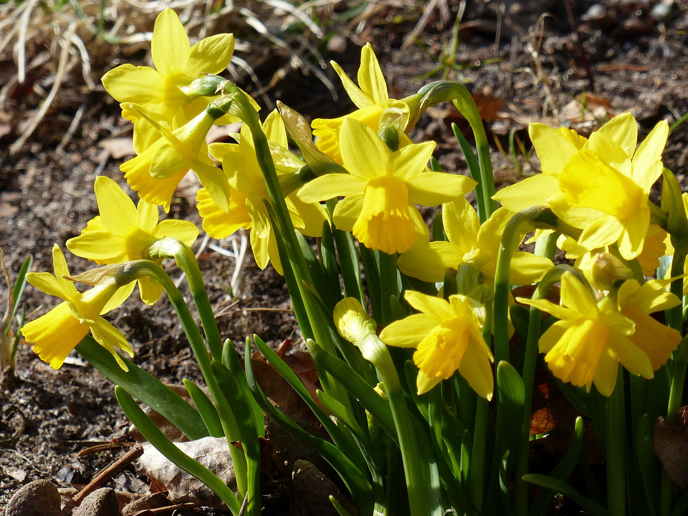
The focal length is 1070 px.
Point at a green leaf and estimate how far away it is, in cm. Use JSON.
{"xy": [144, 388], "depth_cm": 38.0}
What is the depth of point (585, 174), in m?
0.311
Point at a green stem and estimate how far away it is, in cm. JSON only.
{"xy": [616, 455], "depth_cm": 34.4}
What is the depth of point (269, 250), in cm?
35.1
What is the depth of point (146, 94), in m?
0.339
